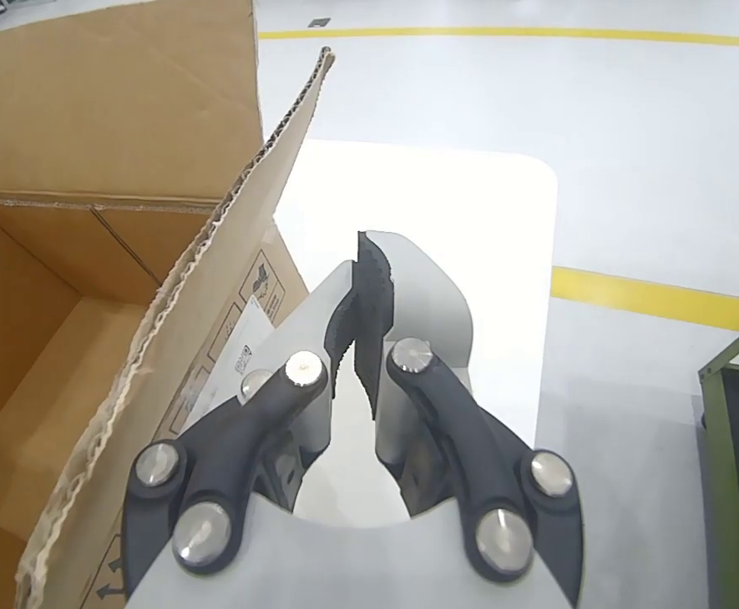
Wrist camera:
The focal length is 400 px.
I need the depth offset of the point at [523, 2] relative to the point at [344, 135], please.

~16.2 inches

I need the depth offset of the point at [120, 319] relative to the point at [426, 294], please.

~12.6 inches

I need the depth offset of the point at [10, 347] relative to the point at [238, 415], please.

~12.1 inches

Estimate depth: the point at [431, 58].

~69.3 inches

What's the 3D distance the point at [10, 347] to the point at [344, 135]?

~54.4 inches

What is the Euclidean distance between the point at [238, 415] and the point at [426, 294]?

~2.0 inches

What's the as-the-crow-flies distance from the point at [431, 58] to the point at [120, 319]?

~73.2 inches

